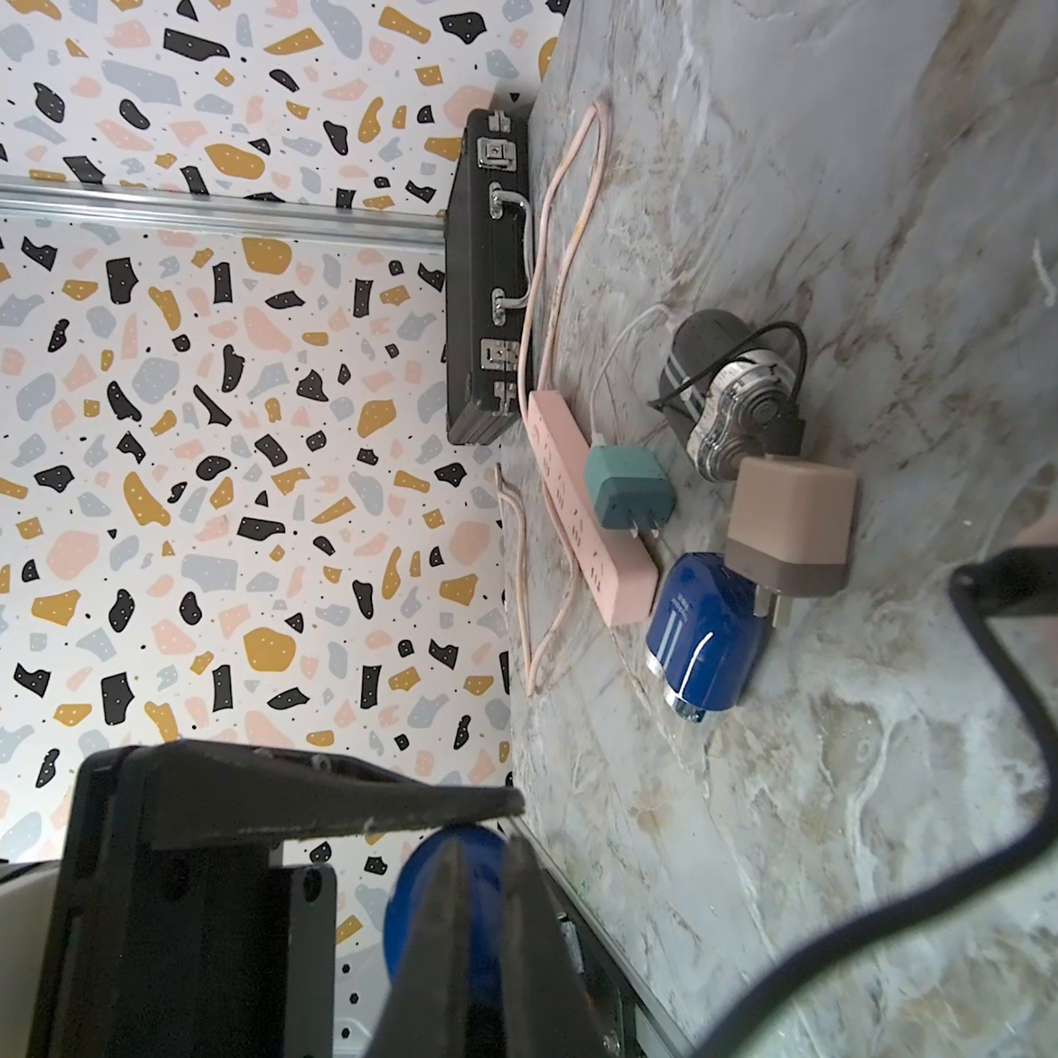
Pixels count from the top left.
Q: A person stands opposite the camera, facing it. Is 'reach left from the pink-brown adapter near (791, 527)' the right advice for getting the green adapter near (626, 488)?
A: no
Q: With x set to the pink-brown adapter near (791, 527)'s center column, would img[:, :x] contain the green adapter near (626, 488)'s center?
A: yes
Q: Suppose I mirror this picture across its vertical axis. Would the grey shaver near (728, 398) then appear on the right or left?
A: left
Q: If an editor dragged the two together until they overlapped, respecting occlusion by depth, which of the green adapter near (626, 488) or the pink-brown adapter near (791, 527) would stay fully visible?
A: the pink-brown adapter
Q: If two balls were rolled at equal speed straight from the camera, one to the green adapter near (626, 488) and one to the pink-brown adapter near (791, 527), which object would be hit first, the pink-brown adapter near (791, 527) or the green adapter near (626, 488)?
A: the pink-brown adapter
